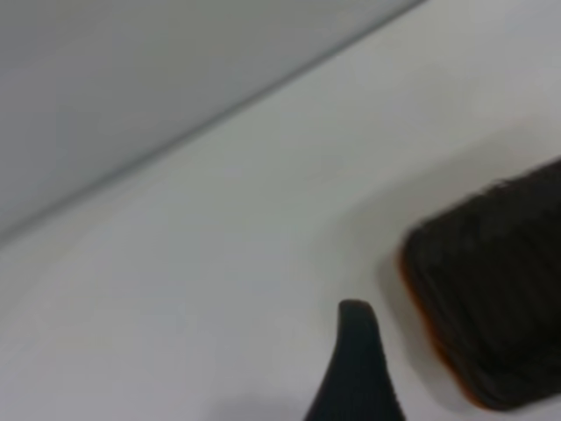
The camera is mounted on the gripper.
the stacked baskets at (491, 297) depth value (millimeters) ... 542
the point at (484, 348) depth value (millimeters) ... 521
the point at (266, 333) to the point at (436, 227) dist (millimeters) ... 234
